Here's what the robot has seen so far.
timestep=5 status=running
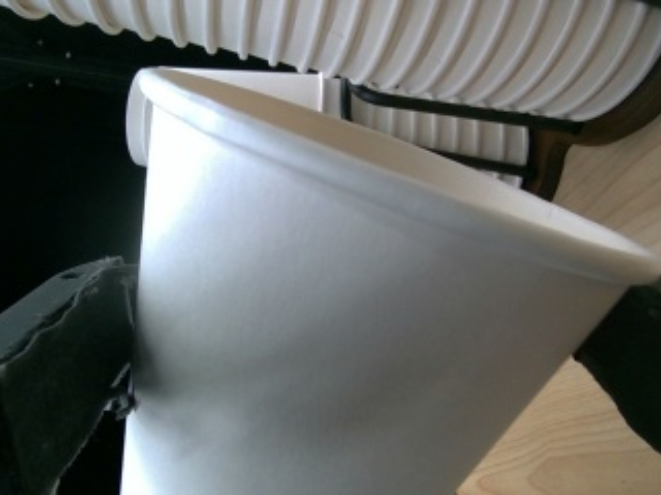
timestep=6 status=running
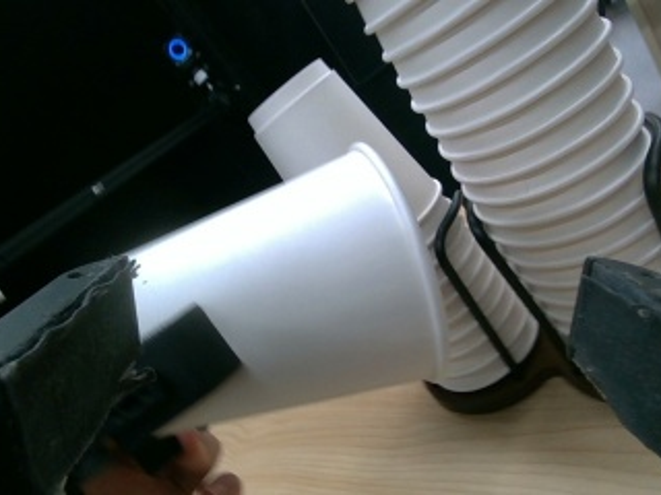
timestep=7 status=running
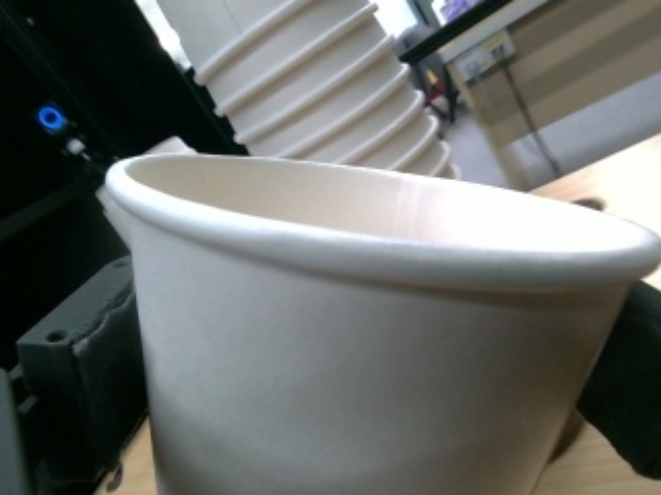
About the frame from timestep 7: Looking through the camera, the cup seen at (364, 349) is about 4.9 centimetres away.
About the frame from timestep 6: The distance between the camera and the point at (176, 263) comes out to 13.6 centimetres.
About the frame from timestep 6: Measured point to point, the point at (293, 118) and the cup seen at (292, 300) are 15.6 centimetres apart.
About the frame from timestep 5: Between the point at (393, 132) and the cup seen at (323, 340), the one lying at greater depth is the point at (393, 132).
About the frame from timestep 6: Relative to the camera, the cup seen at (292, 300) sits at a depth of 12.9 centimetres.
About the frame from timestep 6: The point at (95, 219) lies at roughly 116.1 centimetres from the camera.
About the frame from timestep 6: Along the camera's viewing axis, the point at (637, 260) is 21.4 centimetres out.
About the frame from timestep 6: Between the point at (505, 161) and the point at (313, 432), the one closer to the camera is the point at (505, 161).
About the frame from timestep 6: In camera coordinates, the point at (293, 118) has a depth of 25.7 centimetres.
